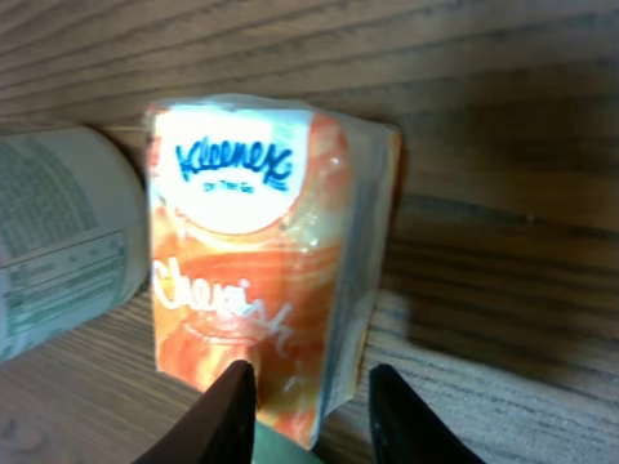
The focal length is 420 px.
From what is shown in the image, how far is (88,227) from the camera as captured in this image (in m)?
0.12

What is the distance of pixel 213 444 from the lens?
2.45 inches

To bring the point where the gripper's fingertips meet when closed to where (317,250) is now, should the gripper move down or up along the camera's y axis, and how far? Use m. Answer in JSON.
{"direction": "up", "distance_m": 0.031}

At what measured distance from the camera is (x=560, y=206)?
0.269 ft

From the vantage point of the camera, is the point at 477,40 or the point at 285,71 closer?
the point at 477,40

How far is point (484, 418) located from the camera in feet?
0.33

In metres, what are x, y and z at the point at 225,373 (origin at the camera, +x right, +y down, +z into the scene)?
(-0.017, 0.029, 0.085)

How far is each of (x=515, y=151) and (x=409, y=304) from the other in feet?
0.14

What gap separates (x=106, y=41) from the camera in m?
0.13

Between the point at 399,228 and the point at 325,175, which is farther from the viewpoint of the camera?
the point at 399,228

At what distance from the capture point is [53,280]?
0.355ft

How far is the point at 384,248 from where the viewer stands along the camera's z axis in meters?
0.10

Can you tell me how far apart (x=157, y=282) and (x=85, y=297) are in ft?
0.10

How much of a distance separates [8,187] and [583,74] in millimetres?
127

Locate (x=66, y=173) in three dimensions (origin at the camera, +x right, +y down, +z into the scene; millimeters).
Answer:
(-67, -16, 115)

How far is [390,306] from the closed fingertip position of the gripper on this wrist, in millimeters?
27

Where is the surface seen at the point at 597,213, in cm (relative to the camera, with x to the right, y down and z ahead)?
(5.6, -0.4, 7.9)

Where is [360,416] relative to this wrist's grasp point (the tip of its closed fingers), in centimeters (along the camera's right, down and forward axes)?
(1.3, 1.9, 2.5)

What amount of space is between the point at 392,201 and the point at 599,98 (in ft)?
0.14

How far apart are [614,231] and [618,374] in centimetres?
3.1

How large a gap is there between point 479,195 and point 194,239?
0.06 m

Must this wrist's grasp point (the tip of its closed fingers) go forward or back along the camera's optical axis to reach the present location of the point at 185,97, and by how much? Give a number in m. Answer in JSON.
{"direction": "forward", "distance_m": 0.025}

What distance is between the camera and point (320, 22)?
0.10m

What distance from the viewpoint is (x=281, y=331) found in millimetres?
89
